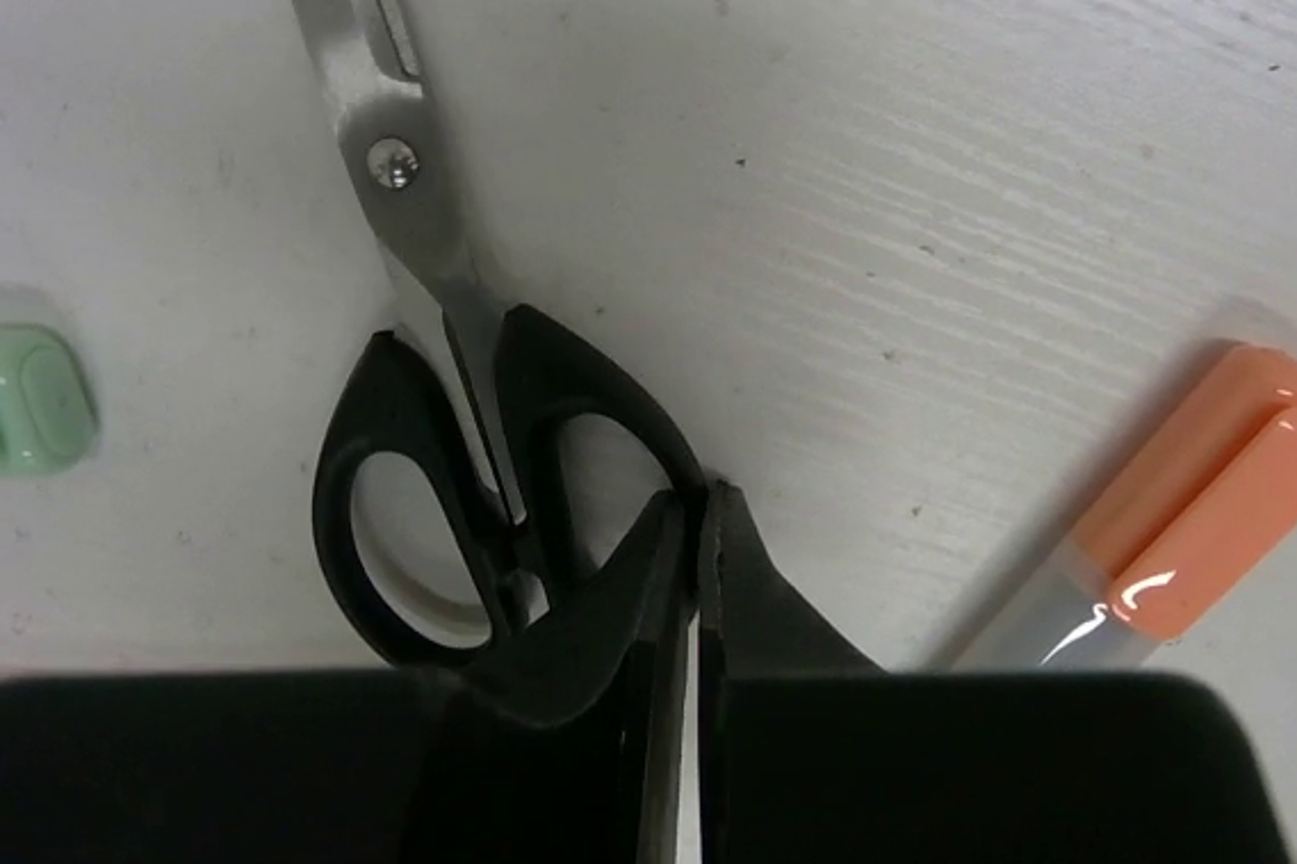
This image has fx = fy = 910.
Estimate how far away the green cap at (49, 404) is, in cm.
14.1
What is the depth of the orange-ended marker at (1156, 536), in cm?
13.5
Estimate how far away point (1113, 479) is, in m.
0.15
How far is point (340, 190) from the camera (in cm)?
13.1
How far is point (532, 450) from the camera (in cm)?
14.2
